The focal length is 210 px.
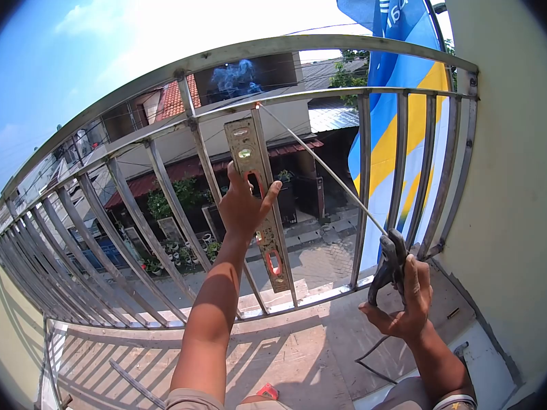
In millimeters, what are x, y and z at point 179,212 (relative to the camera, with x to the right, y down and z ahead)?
(-221, 18, 459)

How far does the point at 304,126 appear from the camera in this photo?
6056mm

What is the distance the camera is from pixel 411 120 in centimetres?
76.1

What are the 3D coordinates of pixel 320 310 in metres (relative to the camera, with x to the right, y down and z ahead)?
(0.211, 0.470, 0.841)

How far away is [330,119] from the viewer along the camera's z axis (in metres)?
6.45

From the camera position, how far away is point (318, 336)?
2.405 ft

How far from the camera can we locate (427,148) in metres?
0.49

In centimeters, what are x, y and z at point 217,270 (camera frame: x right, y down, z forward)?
(-10.4, 12.1, 36.8)

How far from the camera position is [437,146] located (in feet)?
2.52

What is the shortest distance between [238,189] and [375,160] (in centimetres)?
101.1

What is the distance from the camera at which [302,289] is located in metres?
0.93

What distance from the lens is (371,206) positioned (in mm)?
1232

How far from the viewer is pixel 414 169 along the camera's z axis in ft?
2.86
